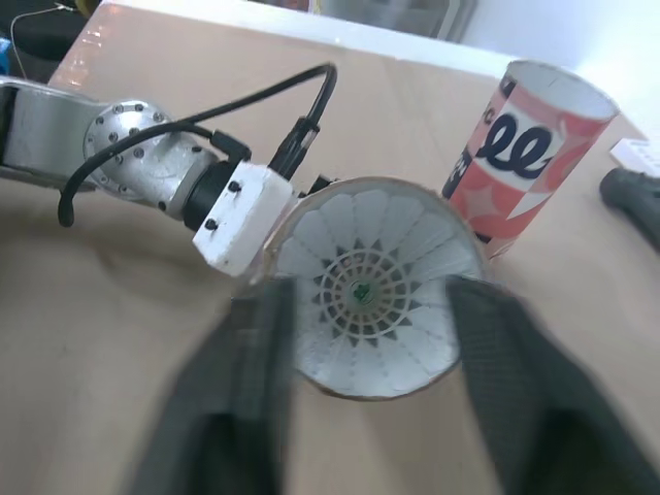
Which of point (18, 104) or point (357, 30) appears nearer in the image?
point (18, 104)

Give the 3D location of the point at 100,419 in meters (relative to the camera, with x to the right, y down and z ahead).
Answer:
(-0.122, 0.090, 0.213)

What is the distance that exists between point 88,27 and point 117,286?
1.266 feet

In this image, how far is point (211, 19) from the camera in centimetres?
56.8

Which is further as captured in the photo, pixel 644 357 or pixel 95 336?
pixel 644 357

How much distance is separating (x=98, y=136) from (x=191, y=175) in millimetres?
62

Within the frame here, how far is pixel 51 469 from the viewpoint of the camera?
7.67 inches

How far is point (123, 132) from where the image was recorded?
23.5 cm

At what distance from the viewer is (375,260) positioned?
0.473 feet

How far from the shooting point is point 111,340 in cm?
24.1

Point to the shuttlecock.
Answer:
[363, 289]

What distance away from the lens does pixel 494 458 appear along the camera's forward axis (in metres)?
0.07

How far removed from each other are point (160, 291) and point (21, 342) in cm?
7.9

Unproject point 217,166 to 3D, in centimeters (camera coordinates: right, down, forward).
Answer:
(-6.8, -4.8, 23.9)

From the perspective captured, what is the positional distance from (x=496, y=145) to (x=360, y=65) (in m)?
0.38

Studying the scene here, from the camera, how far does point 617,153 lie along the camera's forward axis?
0.57m

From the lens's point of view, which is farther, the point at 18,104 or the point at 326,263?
the point at 18,104

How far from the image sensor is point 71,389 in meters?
0.22
